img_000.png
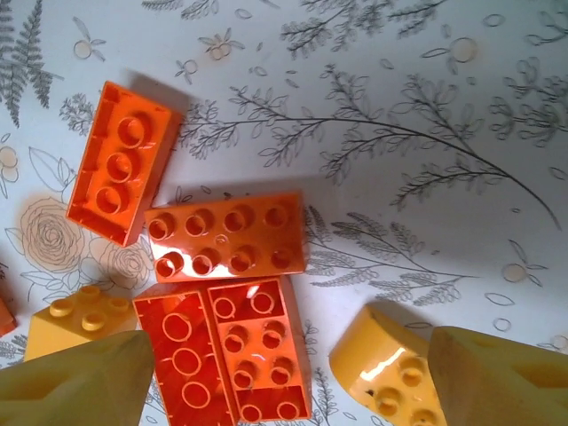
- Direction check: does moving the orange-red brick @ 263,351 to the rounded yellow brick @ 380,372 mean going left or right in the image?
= right
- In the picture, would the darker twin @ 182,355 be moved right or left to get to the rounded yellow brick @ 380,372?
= right
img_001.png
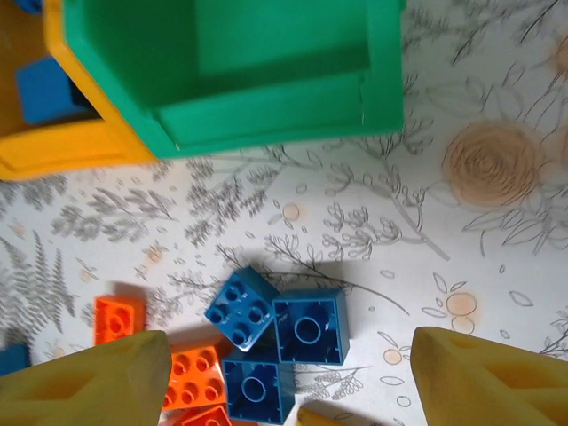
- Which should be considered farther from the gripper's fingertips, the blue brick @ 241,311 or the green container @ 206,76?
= green container
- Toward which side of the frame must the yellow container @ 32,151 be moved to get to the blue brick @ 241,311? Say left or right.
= right
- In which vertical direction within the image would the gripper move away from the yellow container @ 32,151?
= down
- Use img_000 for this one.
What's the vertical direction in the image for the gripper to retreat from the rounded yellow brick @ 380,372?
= up
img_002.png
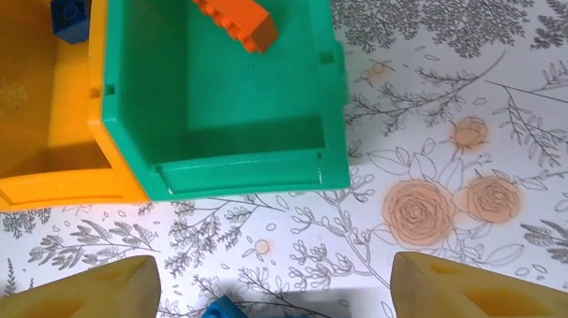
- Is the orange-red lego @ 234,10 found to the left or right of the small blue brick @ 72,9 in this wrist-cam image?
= right
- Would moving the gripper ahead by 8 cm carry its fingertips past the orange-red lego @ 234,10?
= no
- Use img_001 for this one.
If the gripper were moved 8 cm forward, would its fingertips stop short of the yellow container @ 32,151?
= yes
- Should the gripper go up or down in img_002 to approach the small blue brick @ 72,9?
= up
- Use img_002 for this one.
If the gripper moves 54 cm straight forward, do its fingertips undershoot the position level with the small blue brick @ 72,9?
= no
